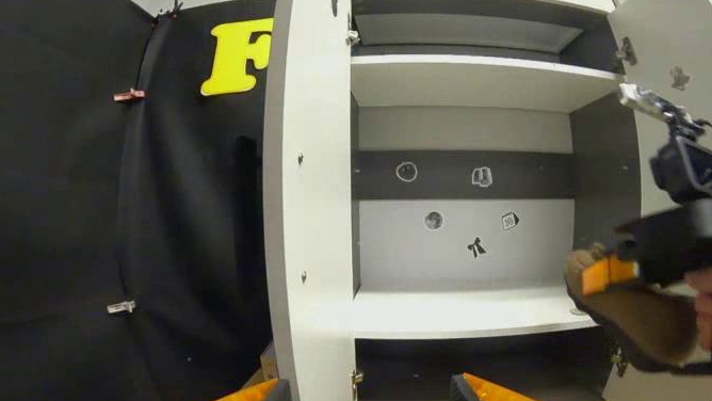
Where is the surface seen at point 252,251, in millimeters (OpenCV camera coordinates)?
(-301, 162, 940)

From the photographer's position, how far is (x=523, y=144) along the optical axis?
2.287ft

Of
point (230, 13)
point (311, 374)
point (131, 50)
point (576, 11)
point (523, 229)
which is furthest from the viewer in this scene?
point (230, 13)

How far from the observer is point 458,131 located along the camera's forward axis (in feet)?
2.357

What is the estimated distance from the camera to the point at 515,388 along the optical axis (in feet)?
1.654

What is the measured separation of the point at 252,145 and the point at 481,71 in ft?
2.216

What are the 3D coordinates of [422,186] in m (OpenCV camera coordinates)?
(0.144, -0.036, 0.727)

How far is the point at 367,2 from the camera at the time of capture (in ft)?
1.687

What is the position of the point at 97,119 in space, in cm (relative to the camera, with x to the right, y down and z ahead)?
(-73.2, -27.3, 73.6)

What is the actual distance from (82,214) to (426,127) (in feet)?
2.970

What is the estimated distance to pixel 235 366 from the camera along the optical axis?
921mm

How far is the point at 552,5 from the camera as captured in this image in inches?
17.51

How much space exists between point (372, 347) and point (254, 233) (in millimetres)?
488

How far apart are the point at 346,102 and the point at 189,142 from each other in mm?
676

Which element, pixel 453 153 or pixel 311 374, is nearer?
pixel 311 374

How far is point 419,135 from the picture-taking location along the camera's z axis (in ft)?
2.394

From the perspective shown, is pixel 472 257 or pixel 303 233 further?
pixel 472 257

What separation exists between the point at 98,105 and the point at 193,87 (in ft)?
1.012

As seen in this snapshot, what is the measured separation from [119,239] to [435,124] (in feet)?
3.015

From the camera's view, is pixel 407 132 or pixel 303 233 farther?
pixel 407 132

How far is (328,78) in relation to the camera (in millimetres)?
342

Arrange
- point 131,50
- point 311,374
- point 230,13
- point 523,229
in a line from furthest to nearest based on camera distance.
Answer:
point 230,13
point 131,50
point 523,229
point 311,374

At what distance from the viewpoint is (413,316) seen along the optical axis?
0.509 metres
